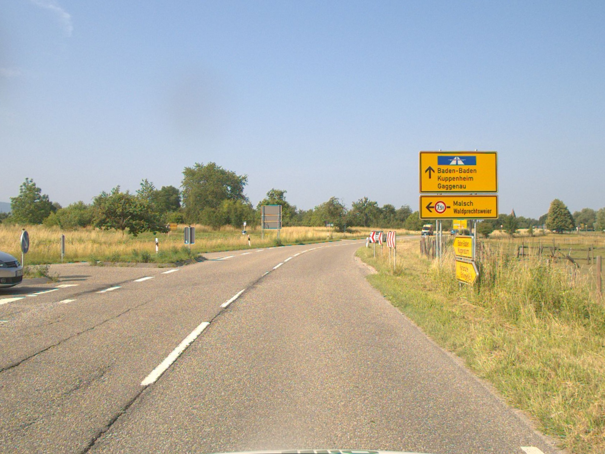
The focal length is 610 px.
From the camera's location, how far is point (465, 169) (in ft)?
60.2

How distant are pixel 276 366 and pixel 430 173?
47.4 feet

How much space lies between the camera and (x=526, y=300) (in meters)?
11.5

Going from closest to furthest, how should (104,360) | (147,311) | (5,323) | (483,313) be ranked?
(104,360), (5,323), (147,311), (483,313)

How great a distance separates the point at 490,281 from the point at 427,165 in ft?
18.7

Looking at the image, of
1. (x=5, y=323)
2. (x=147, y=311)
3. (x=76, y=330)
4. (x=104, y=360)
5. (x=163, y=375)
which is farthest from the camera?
(x=147, y=311)

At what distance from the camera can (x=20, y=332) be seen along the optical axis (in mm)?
8987

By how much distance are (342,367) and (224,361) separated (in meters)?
1.39

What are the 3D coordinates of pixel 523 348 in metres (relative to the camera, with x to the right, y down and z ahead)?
(2.88, 1.51, 8.01)

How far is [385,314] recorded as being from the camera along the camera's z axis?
11.6 meters

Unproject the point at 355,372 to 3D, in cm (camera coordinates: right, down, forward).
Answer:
(58, 151, 665)

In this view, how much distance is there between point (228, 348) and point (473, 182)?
40.4 ft

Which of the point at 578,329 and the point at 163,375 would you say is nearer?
the point at 163,375

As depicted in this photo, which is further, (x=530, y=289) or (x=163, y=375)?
(x=530, y=289)

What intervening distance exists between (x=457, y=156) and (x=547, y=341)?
9.74 meters

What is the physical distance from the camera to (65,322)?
10034 millimetres

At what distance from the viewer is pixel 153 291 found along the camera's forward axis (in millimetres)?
15364

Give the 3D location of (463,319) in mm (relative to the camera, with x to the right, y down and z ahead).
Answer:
(2740, 1500, 10456)

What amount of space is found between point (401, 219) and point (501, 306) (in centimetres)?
688

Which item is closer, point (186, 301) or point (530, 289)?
point (530, 289)

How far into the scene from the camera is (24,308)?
1189cm

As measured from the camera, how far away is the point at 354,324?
1023cm

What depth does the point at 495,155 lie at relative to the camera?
1843 cm
